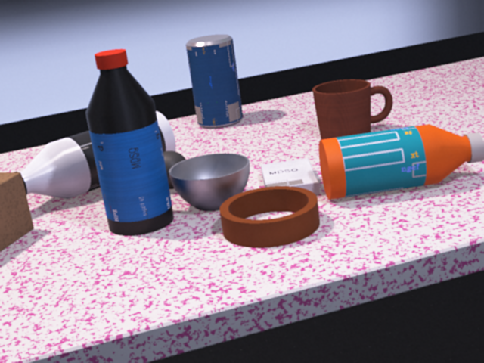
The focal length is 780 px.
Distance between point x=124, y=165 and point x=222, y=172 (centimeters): 14 centimeters
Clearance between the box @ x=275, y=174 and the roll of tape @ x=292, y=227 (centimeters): 2 centimeters
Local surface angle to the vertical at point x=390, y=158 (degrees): 22 deg
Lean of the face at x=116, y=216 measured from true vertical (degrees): 0 deg
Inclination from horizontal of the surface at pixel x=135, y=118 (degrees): 90 deg
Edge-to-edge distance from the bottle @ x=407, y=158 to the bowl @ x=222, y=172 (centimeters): 7 centimeters
